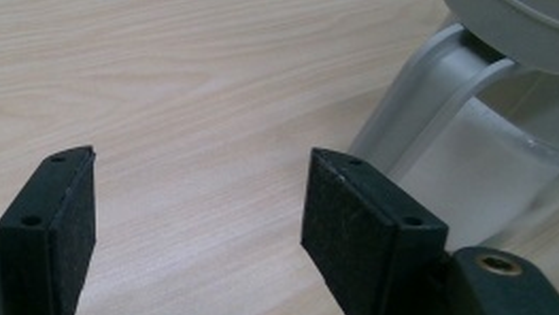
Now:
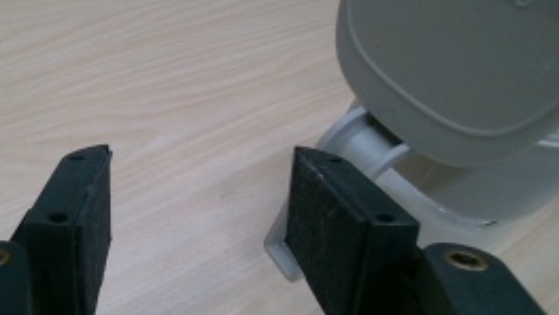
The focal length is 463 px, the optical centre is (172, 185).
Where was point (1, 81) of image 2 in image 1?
[52, 18]
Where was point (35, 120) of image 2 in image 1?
[87, 56]
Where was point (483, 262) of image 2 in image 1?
on the gripper
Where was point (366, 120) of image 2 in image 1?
[462, 38]
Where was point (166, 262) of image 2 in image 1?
[223, 197]
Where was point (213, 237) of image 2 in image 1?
[269, 177]
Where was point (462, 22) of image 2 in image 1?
out of view
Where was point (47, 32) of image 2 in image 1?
out of view
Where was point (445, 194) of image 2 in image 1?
[539, 122]
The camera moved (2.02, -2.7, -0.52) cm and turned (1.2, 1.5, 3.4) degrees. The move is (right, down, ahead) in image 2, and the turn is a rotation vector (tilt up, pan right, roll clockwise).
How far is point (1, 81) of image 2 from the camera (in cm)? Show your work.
Match in image 1: (52, 18)
Lens distortion: small
With the camera's turn undone = (52, 18) rotated by (-1.2, -1.5, -3.4) degrees = (30, 35)
Parallax in y = 35 - 81 = -46 px
Pixels from centre = 35 - 185 = -150 px
Depth = (focal length * move down - pixels from centre * move ahead) / parallax = (463 * (-2.7) - (-150) * (-0.52)) / (-46) = (-1250.1 - 78) / (-46) = -1328.1 / (-46) = 28.9 cm
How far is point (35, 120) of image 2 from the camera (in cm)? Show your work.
Match in image 1: (87, 56)
Lens distortion: small
With the camera's turn undone = (87, 56) rotated by (-1.2, -1.5, -3.4) degrees = (68, 71)
Parallax in y = 71 - 120 = -49 px
Pixels from centre = 71 - 185 = -114 px
Depth = (focal length * move down - pixels from centre * move ahead) / parallax = (463 * (-2.7) - (-114) * (-0.52)) / (-49) = (-1250.1 - 59.28) / (-49) = -1309.38 / (-49) = 26.7 cm
